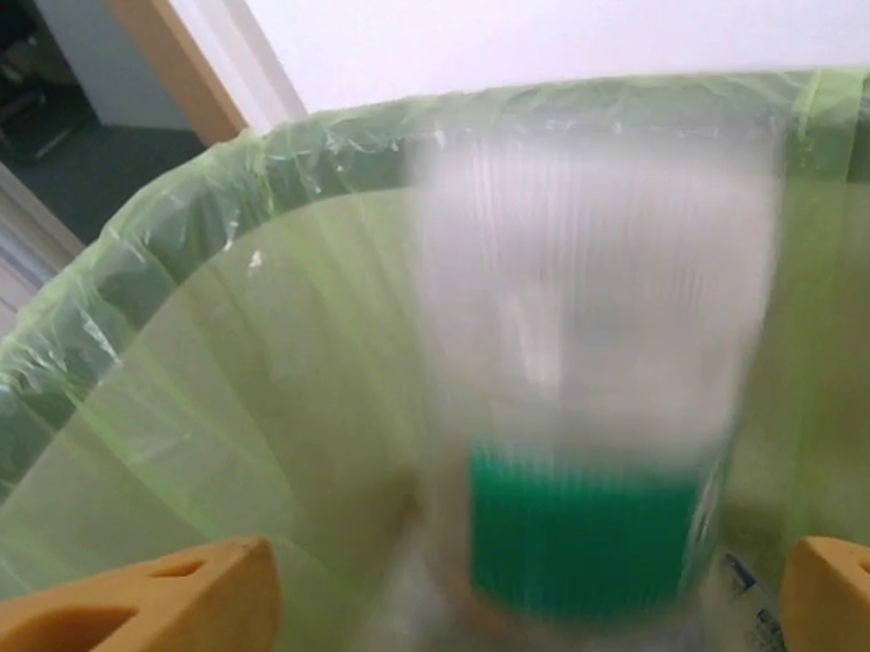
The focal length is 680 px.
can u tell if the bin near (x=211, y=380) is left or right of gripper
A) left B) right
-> A
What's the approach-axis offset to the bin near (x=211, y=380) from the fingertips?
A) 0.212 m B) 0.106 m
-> B
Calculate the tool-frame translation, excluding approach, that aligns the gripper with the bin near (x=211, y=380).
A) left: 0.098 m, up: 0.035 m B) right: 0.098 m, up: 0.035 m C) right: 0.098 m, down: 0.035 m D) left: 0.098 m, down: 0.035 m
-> D
